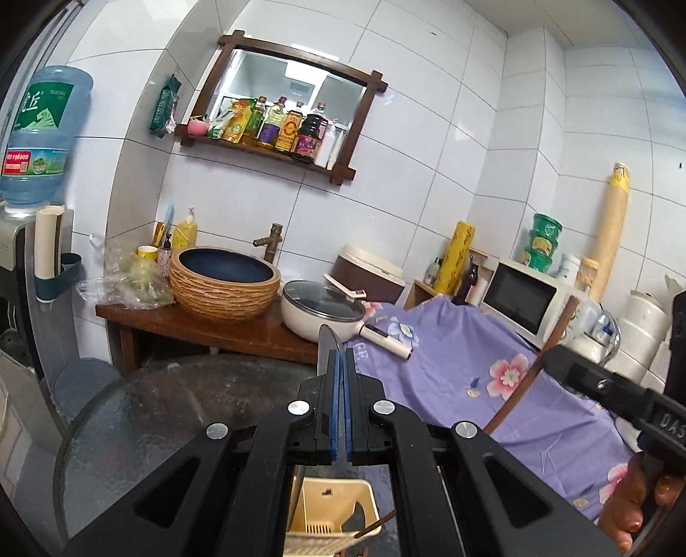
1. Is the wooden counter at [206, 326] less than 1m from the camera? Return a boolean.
true
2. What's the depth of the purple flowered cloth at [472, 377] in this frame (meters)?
0.797
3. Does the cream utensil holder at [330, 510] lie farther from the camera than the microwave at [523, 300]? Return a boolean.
false
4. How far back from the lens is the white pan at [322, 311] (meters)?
0.777
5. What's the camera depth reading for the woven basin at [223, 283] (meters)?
0.664
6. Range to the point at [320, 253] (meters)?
1.167
